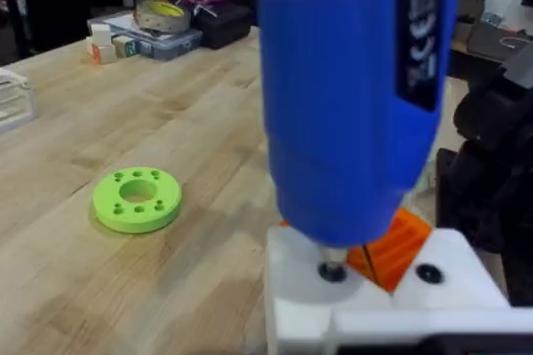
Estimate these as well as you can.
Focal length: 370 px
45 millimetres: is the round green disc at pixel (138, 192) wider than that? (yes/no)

Yes.

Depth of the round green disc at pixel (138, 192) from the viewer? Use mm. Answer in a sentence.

The round green disc at pixel (138, 192) appears at a camera distance of 399 millimetres.

